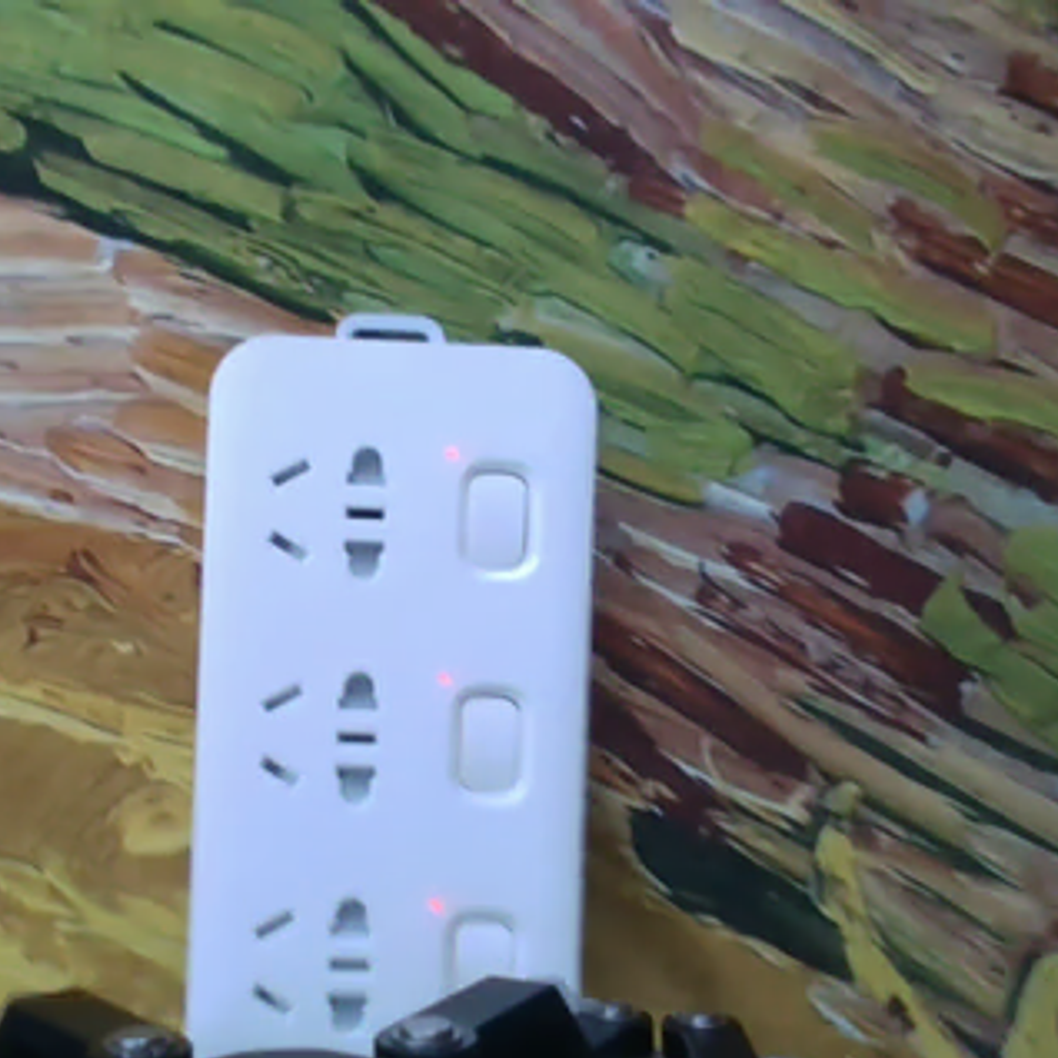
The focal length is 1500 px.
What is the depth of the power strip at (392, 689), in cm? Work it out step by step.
True span: about 7.1 cm
Edge pixels: (201, 683), (583, 696)
Span in the image = sqrt((583 - 201)^2 + (696 - 683)^2) = 382 px
Depth = focal length * true span / span in the image = 1500 * 7.1 / 382 = 27.9 cm
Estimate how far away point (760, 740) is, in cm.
31.2
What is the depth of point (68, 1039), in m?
0.14
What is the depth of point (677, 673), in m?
0.31
